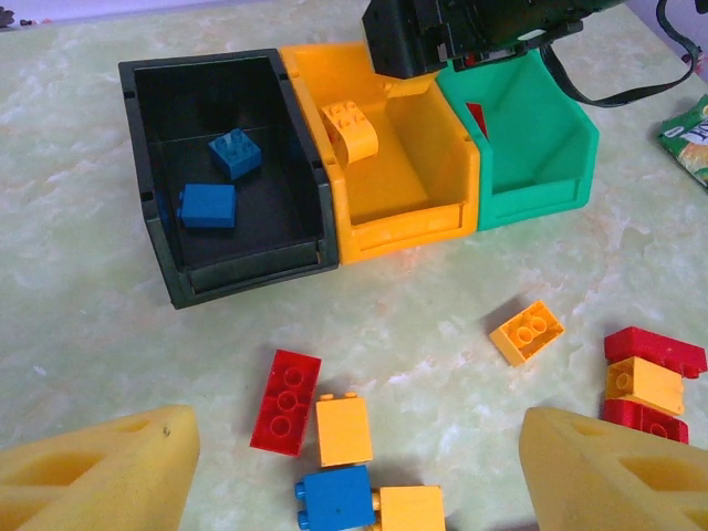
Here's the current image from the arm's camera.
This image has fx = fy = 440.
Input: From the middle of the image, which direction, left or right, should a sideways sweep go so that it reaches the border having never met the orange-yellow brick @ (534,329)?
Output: left
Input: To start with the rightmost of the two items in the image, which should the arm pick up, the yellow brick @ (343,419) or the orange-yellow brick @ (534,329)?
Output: the orange-yellow brick
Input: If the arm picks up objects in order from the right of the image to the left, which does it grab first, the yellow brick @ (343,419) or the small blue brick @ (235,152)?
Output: the yellow brick
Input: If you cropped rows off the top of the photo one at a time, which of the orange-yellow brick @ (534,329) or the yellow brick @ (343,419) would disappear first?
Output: the orange-yellow brick
